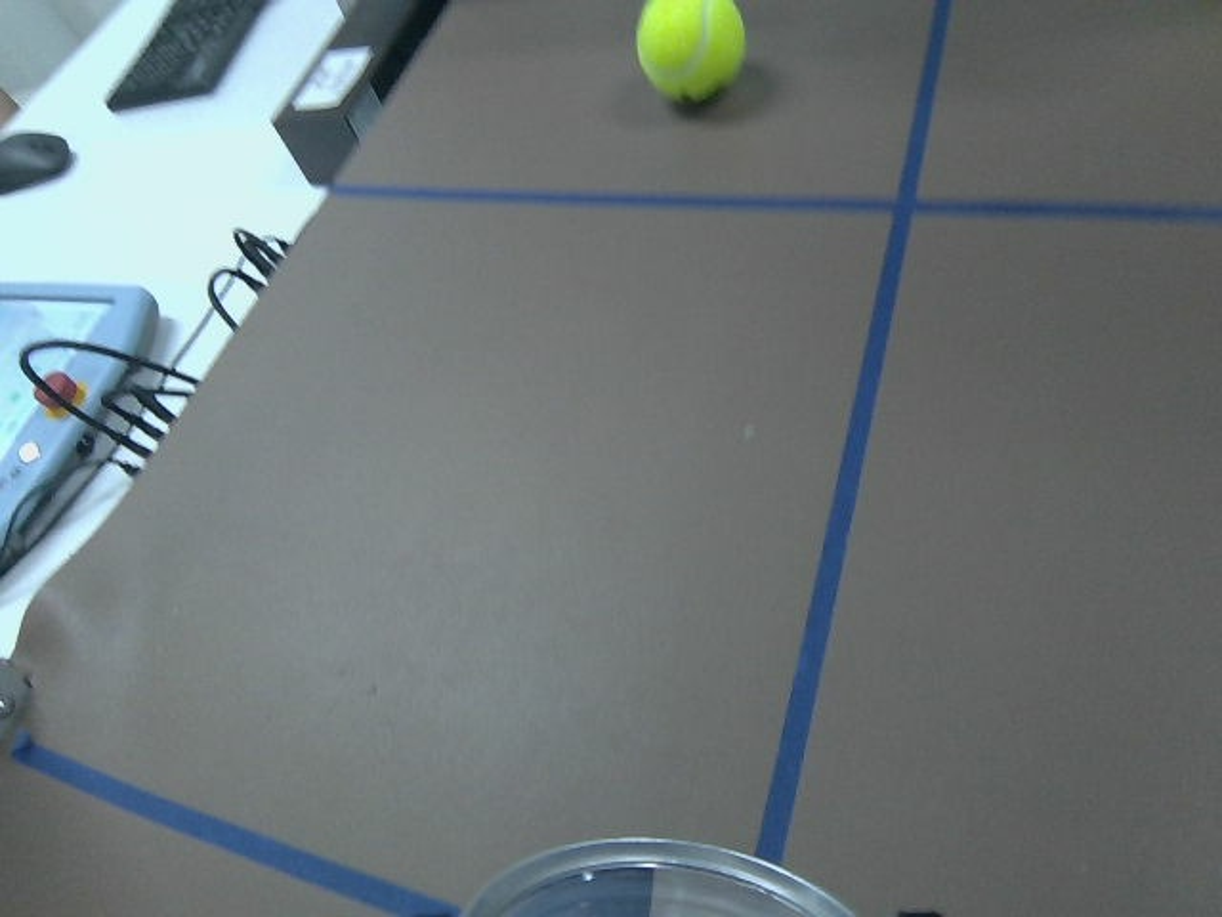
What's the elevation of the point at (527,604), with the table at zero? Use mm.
0 mm
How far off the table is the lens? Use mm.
352 mm
